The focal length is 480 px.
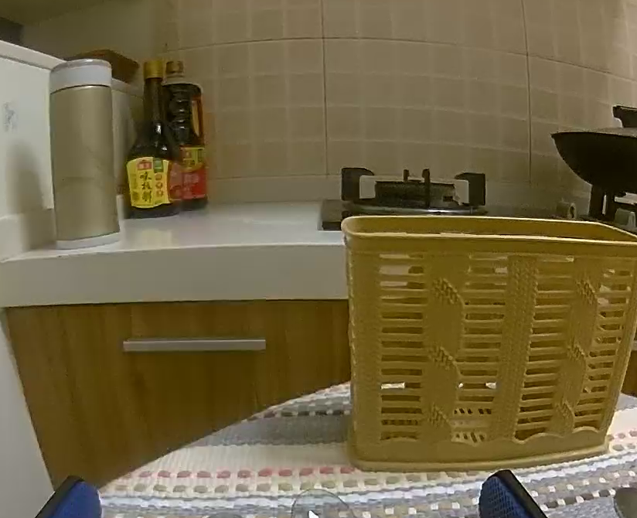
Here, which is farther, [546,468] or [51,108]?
[51,108]

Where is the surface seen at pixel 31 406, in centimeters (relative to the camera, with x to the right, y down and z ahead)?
(-32.9, 15.6, 45.2)

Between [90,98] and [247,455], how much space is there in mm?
376

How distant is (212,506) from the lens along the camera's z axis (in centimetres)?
23.5

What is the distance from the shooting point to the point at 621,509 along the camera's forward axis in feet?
0.664

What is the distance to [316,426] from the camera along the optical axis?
0.317 m

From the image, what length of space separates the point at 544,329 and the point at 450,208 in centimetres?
42.1

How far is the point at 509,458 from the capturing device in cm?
25.9

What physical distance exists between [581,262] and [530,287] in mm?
34

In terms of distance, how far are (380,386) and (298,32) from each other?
863 mm

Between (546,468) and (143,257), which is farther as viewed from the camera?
(143,257)

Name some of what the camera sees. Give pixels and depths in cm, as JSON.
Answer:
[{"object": "kitchen counter", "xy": [213, 246], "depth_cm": 40.7}, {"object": "tan slotted utensil basket", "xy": [491, 346], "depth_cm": 24.3}]

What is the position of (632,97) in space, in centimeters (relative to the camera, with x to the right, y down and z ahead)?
(74.8, -42.6, 91.5)

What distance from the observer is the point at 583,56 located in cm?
90.5

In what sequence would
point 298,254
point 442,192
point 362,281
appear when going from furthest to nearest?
point 442,192
point 298,254
point 362,281

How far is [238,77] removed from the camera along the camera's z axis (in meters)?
0.935

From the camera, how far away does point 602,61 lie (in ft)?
2.970

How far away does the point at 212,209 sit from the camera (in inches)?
33.60
